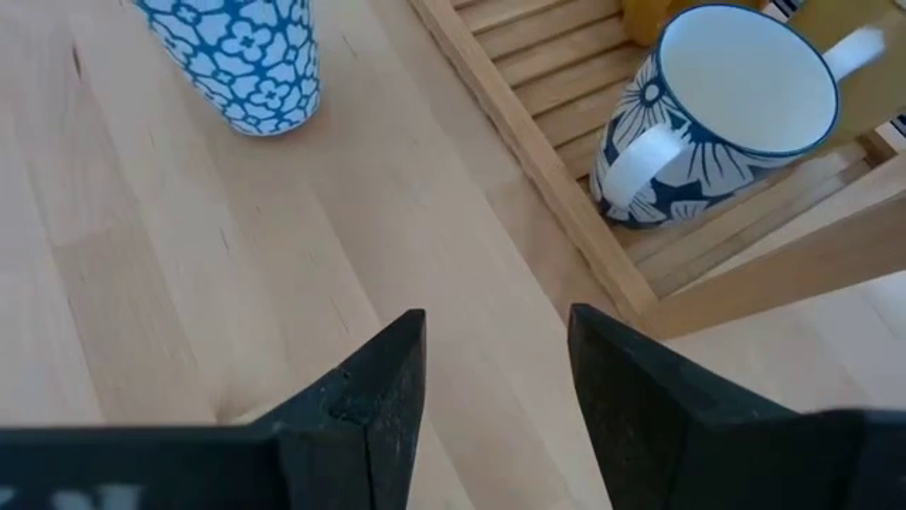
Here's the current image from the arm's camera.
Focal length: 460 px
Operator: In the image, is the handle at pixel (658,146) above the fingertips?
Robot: yes
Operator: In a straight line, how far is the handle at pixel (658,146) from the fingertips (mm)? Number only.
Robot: 135
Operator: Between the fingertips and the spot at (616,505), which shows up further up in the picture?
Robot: the fingertips
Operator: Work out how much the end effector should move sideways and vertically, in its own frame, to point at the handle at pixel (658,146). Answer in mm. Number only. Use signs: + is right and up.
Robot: (78, 30)
